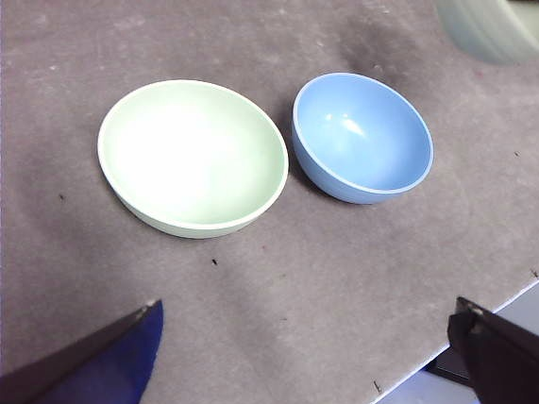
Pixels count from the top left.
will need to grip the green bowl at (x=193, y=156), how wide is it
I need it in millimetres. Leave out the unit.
137
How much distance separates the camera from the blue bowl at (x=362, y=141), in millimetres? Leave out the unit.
450
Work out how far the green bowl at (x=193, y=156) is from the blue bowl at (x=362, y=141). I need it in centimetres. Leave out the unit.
17.4
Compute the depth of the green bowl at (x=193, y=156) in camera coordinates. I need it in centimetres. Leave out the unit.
38.1
